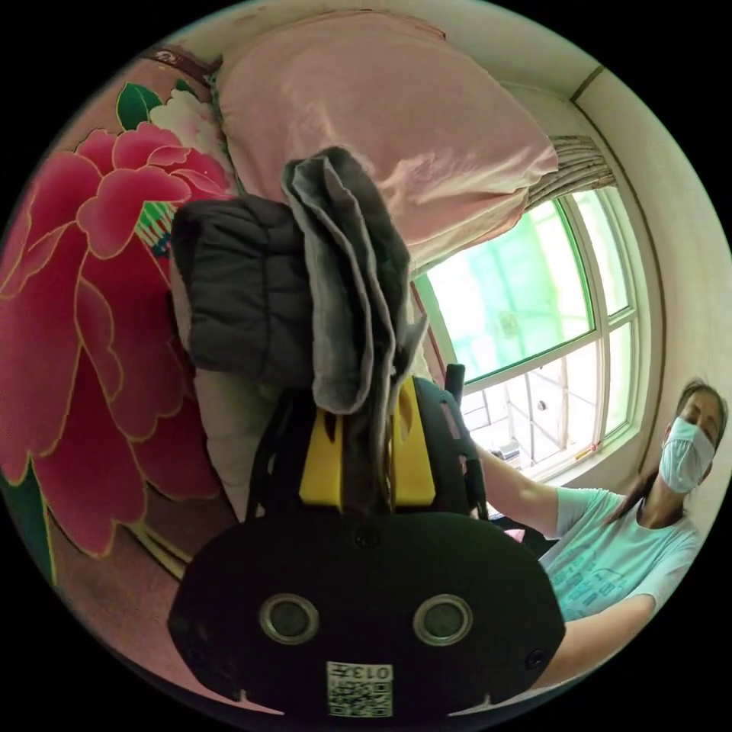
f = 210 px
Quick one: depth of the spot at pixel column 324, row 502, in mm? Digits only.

60

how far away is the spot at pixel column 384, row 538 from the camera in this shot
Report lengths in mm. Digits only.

45

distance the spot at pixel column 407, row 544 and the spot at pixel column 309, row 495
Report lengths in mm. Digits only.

34

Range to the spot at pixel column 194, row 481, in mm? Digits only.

87

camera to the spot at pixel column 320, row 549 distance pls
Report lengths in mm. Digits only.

42

